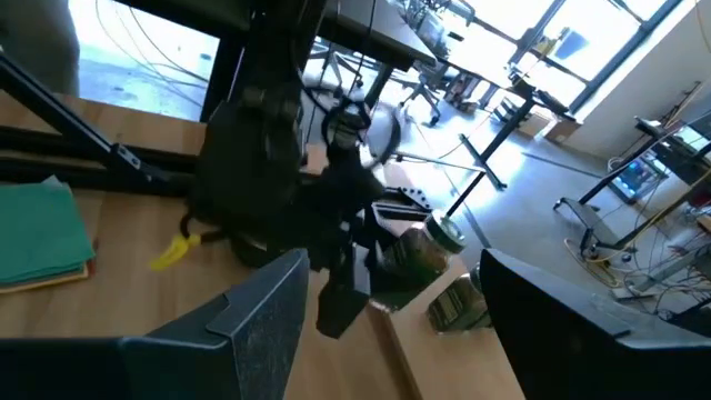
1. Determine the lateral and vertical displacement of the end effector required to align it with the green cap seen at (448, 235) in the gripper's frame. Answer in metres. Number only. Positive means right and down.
0.065, 0.084
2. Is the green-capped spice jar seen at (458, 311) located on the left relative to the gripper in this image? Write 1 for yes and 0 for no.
0
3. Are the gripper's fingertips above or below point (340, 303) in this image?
above
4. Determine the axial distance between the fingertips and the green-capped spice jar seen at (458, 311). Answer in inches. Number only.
10.8
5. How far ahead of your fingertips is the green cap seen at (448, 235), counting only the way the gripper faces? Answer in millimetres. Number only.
190
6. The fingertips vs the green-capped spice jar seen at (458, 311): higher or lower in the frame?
higher
